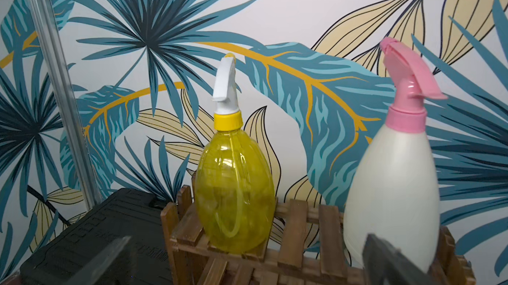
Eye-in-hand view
> What is the forward (approach-axis) distance from the jaw tips to the yellow bottle (centimetres)? Just the number.
12.5
> How far across, left or right, is the yellow bottle from the jaws (centimetres)?
1.4 to the left
